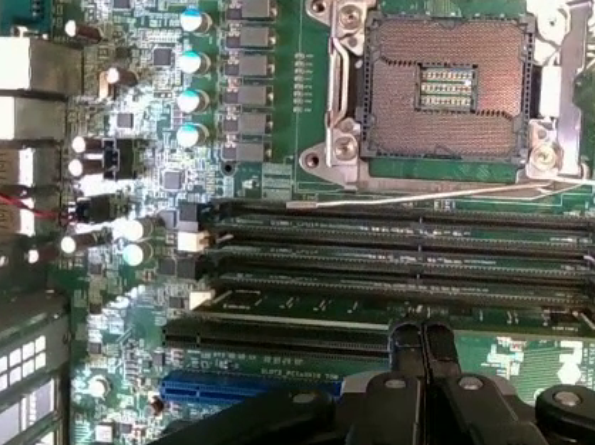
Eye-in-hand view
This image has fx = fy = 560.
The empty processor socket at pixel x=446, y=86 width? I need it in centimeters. It measures about 5.9 cm.
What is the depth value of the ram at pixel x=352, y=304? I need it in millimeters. 201 mm, roughly.
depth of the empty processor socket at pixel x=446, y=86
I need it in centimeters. I'd say 19.9 cm.
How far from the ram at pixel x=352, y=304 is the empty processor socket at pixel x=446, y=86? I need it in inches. Looks like 3.3 in.
